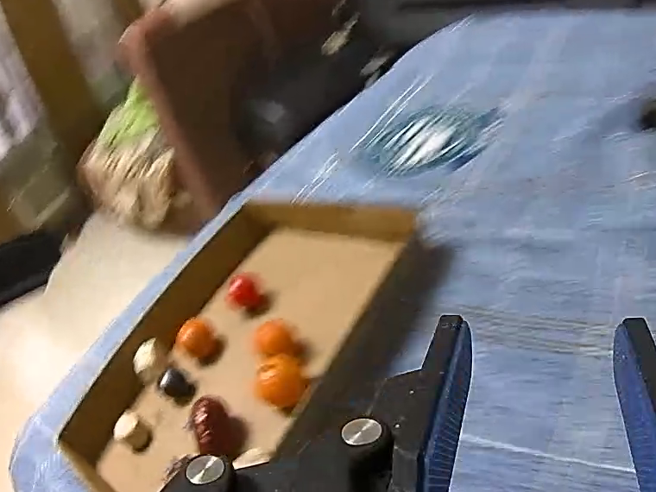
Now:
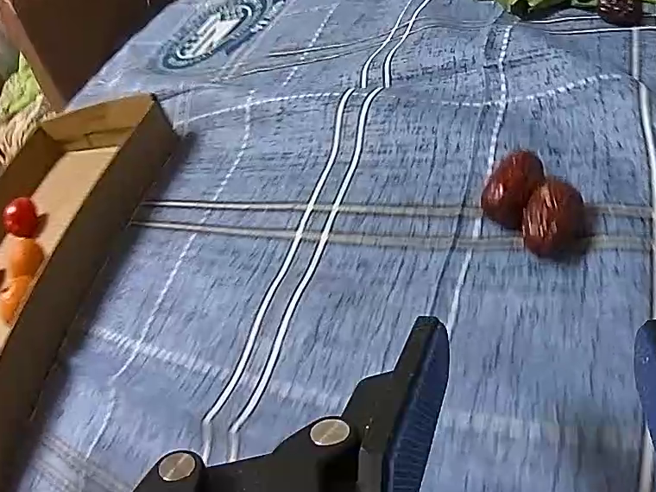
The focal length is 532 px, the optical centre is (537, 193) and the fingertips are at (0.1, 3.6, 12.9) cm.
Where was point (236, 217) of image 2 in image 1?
[524, 330]
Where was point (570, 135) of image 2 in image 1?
out of view
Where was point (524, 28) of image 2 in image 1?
out of view
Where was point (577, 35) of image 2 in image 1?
out of view
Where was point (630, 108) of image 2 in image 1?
out of view
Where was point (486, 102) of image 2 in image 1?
out of view
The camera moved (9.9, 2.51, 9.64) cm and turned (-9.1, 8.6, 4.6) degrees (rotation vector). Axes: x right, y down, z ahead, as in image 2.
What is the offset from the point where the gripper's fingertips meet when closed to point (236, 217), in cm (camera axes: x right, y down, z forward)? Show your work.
In image 1: (524, 330)
Lens distortion: too large to triangulate
Depth ≈ 23.8 cm
Right of the camera ≈ -15.2 cm
Down from the camera ≈ 1.2 cm
From the fingertips = (right, down, depth) - fingertips = (-15.2, 1.2, 23.8) - (0.1, 3.6, 12.9) = (-15.3, -2.4, 10.9) cm
Would closing now pinch that exact spot? no
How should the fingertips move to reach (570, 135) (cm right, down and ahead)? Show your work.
In image 1: out of view, so can't triangulate
Depth ≈ 23.8 cm
Right of the camera = (x - centre x) · depth / focal length = (570 - 537) · 23.8 / 532 = 1.5 cm
Down from the camera = (y - centre y) · depth / focal length = (135 - 193) · 23.8 / 532 = -2.6 cm
From the fingertips = (right, down, depth) - fingertips = (1.5, -2.6, 23.8) - (0.1, 3.6, 12.9) = (1.4, -6.2, 10.9) cm
Would closing now pinch that exact spot? no
